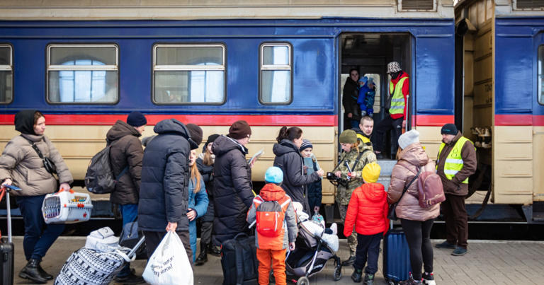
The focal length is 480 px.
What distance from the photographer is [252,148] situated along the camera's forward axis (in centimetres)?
713

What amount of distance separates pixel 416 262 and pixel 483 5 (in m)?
4.51

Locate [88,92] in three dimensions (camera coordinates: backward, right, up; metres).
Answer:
(-7.21, -2.75, 0.75)

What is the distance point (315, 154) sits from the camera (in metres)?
7.01

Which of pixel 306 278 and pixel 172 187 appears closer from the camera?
pixel 172 187

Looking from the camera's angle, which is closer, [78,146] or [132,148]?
[132,148]

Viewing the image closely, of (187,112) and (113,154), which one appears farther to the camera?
(187,112)

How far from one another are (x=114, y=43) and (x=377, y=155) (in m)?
4.68

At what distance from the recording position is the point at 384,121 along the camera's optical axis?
26.6 feet

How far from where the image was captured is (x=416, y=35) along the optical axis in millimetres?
7020

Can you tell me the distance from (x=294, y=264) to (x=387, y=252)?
3.37 ft

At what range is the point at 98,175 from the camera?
17.1 ft

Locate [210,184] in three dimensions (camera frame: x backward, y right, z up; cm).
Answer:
(-618, -79, -54)

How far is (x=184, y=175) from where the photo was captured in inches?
173

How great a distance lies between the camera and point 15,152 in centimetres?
527

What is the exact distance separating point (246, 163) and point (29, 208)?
2534 millimetres

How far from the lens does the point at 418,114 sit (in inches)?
276

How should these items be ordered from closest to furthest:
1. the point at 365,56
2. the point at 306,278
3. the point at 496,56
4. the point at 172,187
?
the point at 172,187
the point at 306,278
the point at 496,56
the point at 365,56

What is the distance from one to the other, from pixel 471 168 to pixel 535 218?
5.21ft

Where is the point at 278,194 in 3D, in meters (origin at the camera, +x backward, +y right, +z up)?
(-4.73, 0.06, -0.51)

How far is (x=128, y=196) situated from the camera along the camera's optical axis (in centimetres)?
528

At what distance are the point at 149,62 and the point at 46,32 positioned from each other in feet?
5.33

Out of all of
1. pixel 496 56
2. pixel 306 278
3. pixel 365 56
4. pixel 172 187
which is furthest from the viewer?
pixel 365 56
